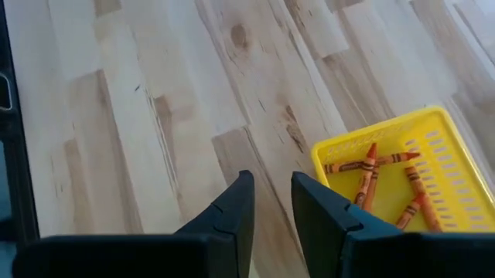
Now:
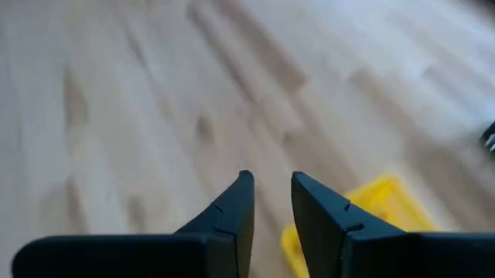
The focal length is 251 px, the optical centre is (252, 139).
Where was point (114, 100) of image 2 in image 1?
out of view
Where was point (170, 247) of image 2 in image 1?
on the gripper
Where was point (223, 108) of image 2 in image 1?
[263, 16]
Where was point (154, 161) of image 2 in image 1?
[184, 62]
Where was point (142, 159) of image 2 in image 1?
[173, 58]
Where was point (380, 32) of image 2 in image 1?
out of view
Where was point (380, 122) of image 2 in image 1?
[436, 55]
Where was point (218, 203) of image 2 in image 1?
on the gripper
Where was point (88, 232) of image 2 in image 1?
[117, 121]
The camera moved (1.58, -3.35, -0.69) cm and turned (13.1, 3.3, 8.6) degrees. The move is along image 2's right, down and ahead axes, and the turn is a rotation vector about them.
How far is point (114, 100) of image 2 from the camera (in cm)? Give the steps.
In image 1: out of view, so can't triangulate
Depth by eye ≈ 32.9 cm
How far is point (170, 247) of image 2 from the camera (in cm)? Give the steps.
In image 1: it moves with the camera, so can't triangulate
Depth by eye ≈ 3.4 cm
